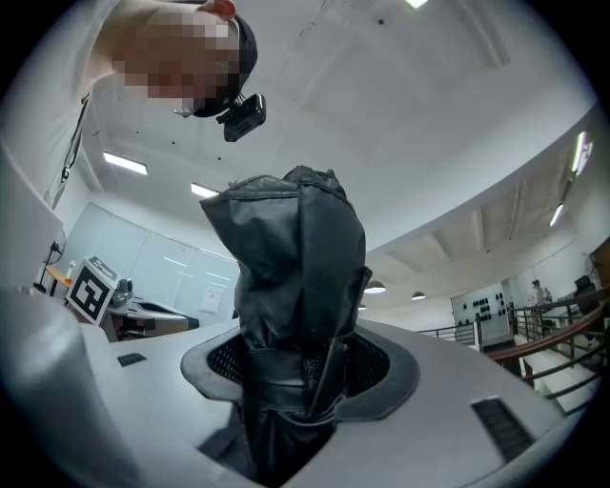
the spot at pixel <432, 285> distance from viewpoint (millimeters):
5074
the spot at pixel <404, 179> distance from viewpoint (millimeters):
1468
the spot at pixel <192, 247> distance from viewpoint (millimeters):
2471
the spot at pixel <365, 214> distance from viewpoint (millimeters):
1918
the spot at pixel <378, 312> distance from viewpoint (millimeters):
6879
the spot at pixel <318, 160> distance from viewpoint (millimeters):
2208
